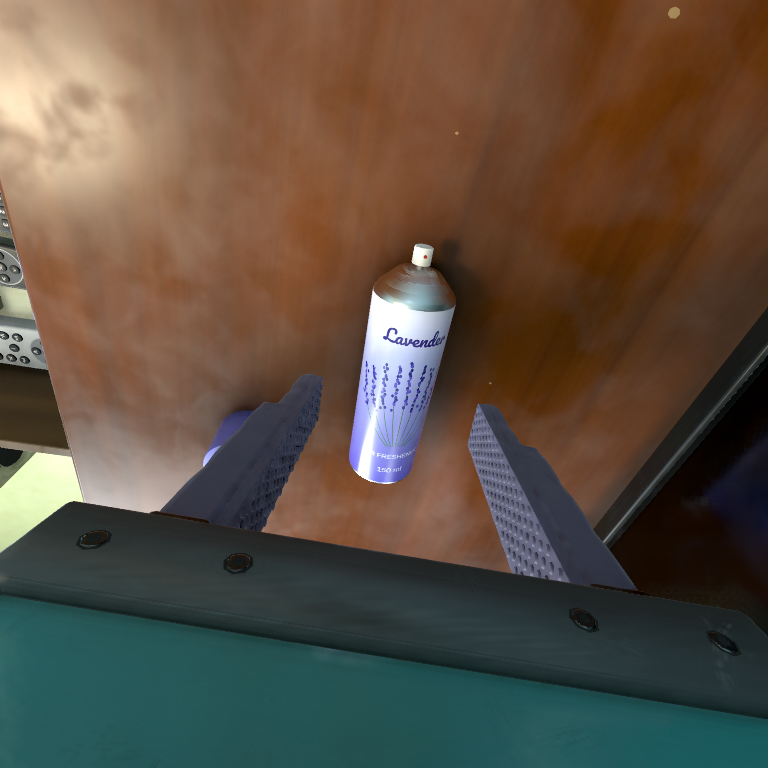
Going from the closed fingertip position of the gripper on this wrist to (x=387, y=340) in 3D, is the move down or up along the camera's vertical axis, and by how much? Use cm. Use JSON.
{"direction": "up", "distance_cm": 3.7}

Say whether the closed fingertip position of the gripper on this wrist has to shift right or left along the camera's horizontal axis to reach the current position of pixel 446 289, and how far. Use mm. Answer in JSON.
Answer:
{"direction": "right", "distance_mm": 26}

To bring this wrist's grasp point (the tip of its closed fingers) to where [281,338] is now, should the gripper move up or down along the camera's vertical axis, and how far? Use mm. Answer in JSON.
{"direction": "up", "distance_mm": 43}

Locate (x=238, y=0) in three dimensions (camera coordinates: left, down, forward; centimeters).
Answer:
(6.2, -16.3, 17.3)

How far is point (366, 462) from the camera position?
0.870 ft

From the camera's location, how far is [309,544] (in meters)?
0.074

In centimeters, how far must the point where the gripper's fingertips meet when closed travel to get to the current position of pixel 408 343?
3.6

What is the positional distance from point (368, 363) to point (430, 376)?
0.036m

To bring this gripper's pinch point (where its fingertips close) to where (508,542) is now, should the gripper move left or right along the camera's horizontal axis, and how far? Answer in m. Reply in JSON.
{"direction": "right", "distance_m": 0.034}

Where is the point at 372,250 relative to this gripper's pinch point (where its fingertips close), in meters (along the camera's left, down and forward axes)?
(0.013, -0.090, 0.024)

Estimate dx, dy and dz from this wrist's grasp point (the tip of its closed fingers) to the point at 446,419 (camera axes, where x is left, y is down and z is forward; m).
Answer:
(-0.040, 0.012, 0.093)

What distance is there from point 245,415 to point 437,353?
147 millimetres

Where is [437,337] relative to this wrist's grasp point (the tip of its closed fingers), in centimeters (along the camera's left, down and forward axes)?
(-2.2, -3.9, 1.0)

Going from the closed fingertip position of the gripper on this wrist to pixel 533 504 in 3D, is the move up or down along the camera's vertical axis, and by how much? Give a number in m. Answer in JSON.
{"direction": "down", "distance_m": 0.022}

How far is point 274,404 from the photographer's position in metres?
0.159

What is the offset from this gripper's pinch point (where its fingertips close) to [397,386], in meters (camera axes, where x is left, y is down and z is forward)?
(-0.001, -0.013, 0.021)

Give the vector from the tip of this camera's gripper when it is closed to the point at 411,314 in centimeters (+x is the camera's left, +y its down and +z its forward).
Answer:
(-0.7, -4.9, -0.3)

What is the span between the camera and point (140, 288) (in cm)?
24.1

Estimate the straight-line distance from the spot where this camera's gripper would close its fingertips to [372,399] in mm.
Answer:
35

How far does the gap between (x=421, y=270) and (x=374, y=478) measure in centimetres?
13.7
